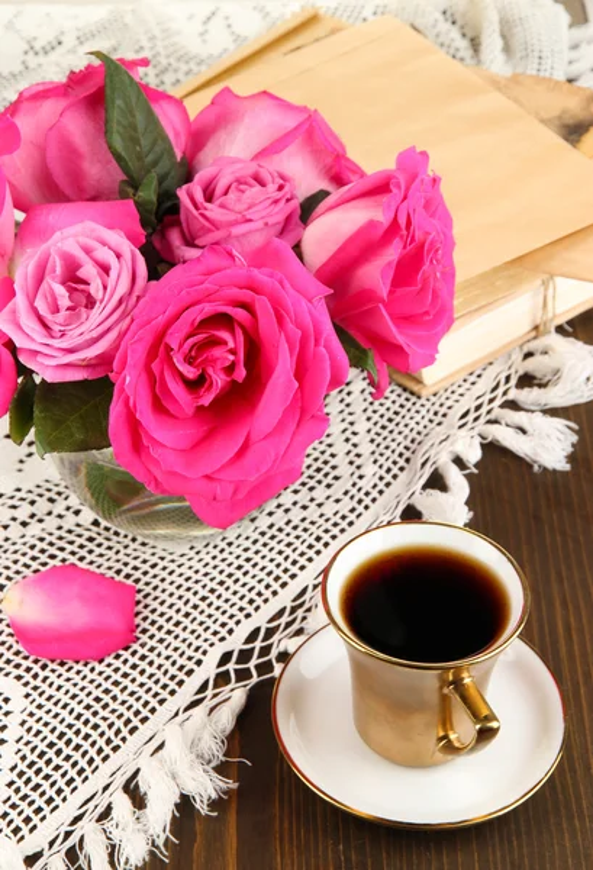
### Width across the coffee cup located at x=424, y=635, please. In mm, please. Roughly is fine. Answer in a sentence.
A grasp on the coffee cup located at x=424, y=635 requires a jaw opening of about 71 mm.

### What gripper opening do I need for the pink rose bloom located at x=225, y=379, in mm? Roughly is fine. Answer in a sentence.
To fit around the pink rose bloom located at x=225, y=379, the fingers should spread 101 mm.

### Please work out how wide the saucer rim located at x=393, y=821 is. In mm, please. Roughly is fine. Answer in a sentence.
Edge to edge, the saucer rim located at x=393, y=821 spans 107 mm.

